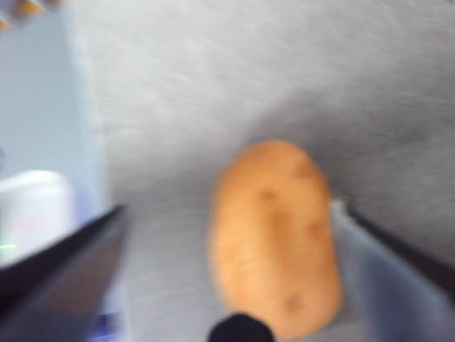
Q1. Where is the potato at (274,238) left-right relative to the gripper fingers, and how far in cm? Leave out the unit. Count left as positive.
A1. -1.6

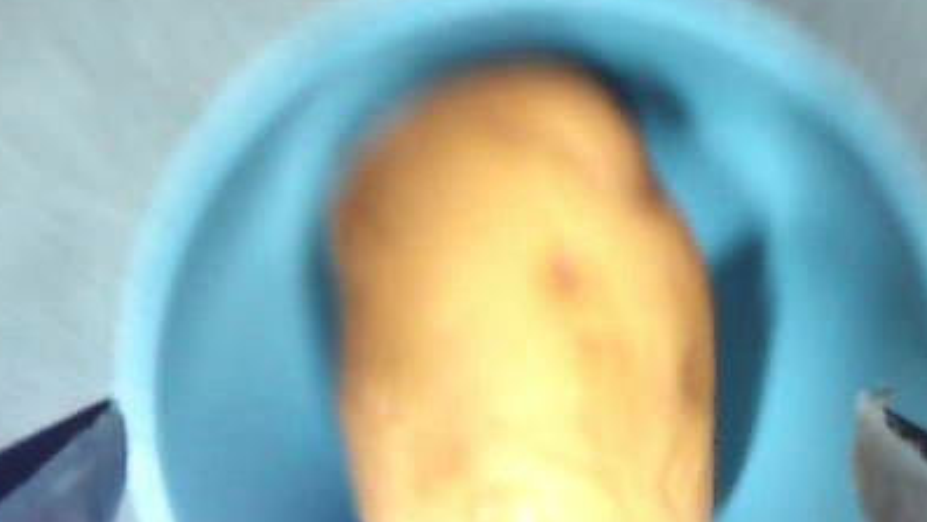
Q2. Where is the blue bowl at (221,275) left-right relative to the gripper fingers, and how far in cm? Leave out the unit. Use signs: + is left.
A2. 4.6

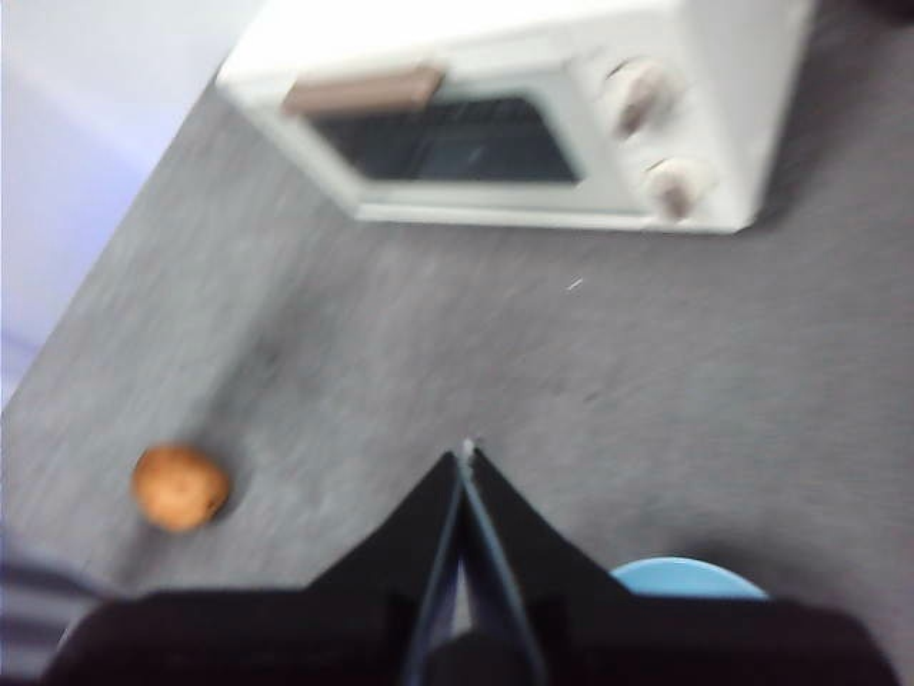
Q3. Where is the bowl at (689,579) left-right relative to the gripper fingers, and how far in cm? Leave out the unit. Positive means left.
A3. -11.1

